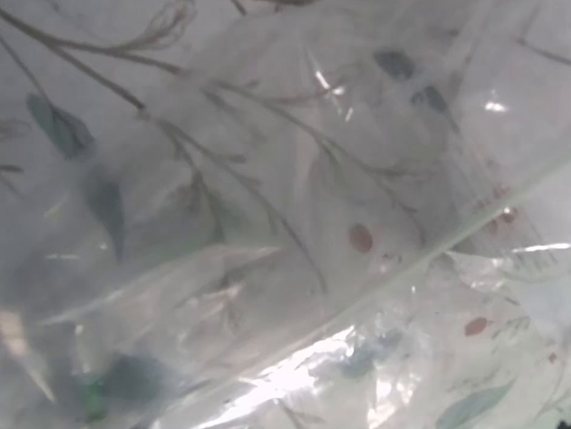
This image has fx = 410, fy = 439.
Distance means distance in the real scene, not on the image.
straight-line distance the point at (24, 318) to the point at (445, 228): 10.5 centimeters
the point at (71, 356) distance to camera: 10.7 centimeters
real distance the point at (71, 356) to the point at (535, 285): 13.1 centimeters
